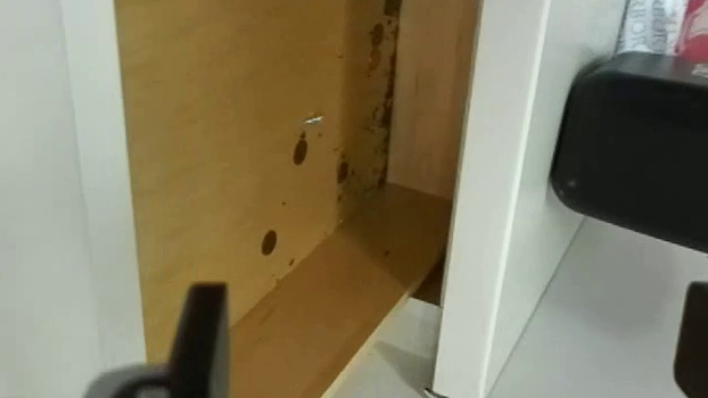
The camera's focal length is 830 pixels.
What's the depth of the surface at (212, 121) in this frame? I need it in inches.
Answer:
Approx. 19.6in.
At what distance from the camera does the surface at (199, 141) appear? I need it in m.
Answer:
Approx. 0.492m.
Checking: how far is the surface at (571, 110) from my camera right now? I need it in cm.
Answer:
Approx. 62.5cm.
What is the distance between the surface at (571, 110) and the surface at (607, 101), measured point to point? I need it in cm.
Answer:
Approx. 2.6cm.
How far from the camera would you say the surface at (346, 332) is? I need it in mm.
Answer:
Approx. 609mm.
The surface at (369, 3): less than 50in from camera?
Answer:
Yep.
